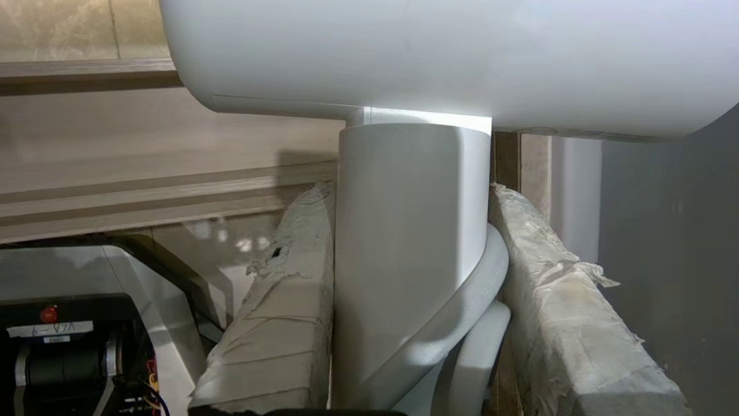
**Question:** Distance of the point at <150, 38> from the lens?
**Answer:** Close to 36.5 in.

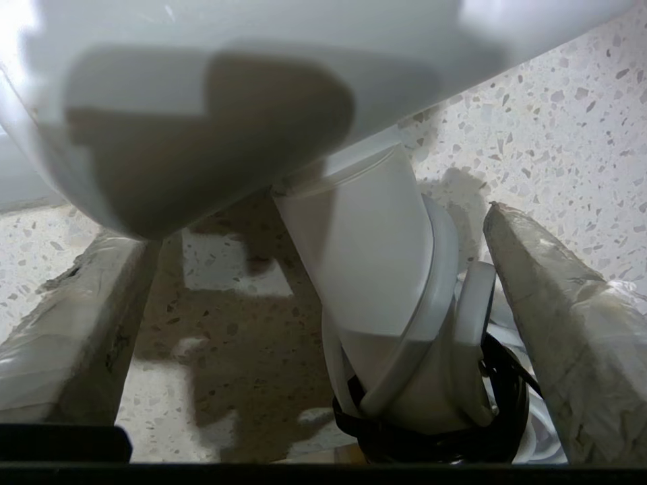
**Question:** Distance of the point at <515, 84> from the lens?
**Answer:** Close to 6.2 in.

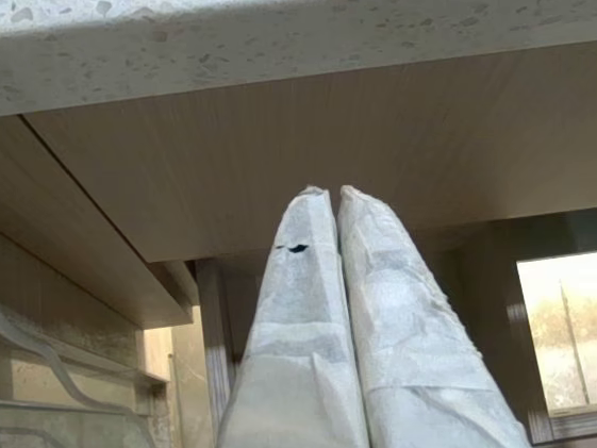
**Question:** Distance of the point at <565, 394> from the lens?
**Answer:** Close to 37.2 in.

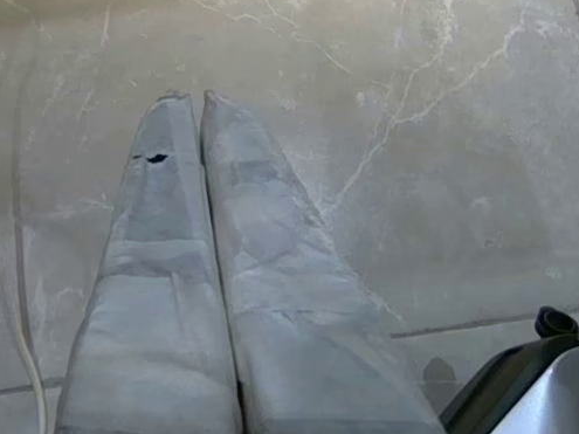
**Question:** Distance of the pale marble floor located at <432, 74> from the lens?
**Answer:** Close to 27.7 in.

